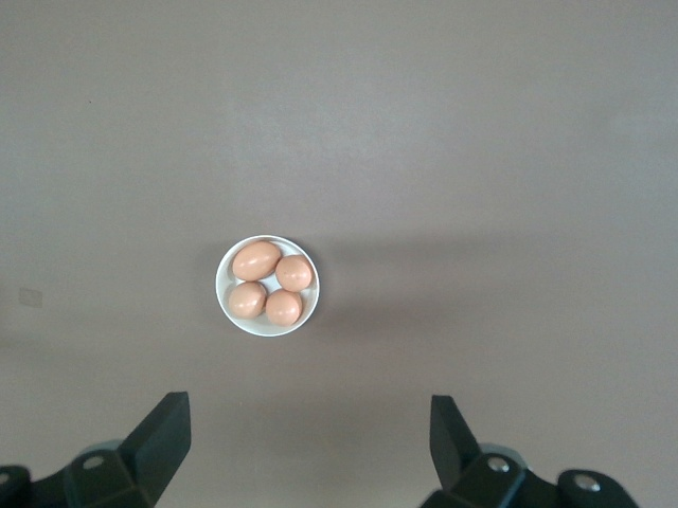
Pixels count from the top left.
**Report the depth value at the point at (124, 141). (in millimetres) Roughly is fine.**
489

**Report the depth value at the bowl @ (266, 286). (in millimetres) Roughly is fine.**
498

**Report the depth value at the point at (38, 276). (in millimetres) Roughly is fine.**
519

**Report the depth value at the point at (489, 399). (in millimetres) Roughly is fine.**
535

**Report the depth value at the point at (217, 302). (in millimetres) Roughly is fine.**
520

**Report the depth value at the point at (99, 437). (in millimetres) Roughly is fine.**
555

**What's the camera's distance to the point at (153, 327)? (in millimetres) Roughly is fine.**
527

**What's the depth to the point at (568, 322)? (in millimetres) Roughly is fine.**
516

